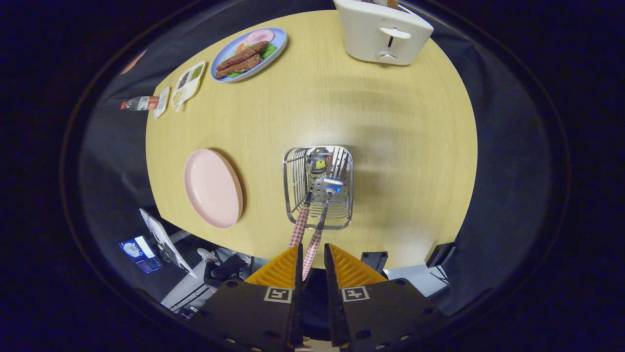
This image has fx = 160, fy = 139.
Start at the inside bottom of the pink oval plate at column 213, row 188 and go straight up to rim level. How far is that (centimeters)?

2.2 cm

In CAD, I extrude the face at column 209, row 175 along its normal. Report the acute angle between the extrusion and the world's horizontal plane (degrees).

86 deg

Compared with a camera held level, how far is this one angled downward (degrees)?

73 deg

